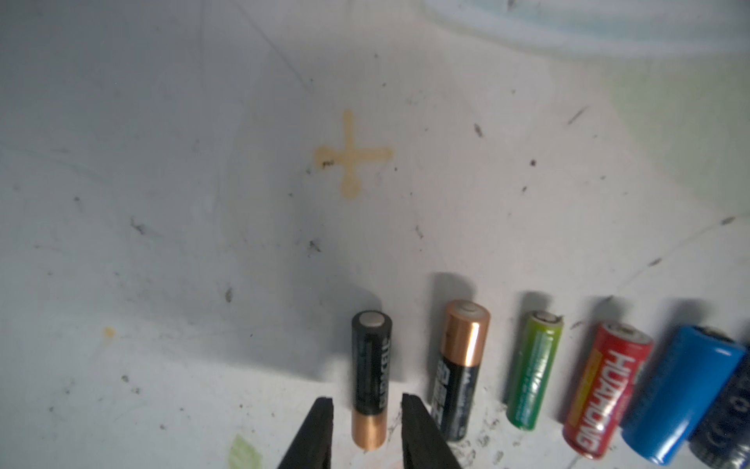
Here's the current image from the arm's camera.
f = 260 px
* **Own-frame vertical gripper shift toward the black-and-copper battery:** up
